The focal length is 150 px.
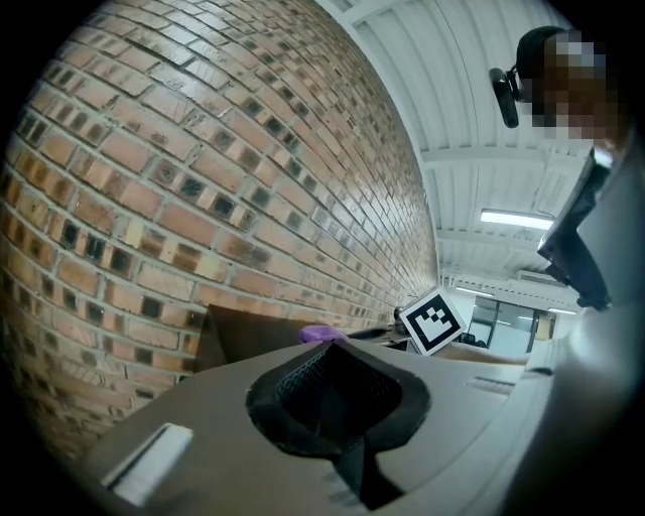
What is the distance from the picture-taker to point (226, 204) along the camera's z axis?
0.889ft

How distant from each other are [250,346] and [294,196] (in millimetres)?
353

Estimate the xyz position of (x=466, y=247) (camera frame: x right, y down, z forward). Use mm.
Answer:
(3033, -255, 2622)

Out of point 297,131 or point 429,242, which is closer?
point 297,131

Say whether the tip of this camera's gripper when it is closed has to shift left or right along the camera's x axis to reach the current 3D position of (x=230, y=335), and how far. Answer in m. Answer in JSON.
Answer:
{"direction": "left", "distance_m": 0.154}

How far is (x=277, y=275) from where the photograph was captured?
0.384 meters

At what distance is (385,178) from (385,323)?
0.956 m

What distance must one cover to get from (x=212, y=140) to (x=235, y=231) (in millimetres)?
201

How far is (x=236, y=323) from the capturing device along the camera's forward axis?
0.245 m

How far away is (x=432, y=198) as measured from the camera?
196.7 cm

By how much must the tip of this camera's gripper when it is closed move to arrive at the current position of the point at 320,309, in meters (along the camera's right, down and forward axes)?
(-0.029, 0.126, 0.409)

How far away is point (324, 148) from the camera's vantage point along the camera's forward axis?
0.417m

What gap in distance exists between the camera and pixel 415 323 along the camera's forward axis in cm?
16.1

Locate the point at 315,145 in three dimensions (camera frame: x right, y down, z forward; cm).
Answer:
(-3.3, -34.3, 39.6)

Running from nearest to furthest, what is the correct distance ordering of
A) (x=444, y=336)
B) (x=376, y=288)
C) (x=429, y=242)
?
1. (x=444, y=336)
2. (x=376, y=288)
3. (x=429, y=242)

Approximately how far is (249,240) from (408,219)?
3.639 ft

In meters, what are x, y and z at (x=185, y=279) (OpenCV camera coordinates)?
(-0.278, 0.041, 0.235)

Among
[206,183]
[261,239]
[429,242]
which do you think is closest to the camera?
[206,183]

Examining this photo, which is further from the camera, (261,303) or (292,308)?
(292,308)

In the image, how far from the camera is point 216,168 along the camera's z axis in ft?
0.789

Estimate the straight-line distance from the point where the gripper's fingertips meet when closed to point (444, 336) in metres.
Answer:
0.141

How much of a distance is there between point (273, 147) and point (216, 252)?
28.1cm

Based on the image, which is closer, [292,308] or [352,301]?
[292,308]

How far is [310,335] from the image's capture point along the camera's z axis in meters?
0.236

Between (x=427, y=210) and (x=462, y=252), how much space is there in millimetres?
2406

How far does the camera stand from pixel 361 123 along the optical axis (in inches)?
20.60

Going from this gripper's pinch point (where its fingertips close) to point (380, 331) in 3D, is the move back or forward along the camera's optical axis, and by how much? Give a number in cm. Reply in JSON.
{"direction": "forward", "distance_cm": 13.1}
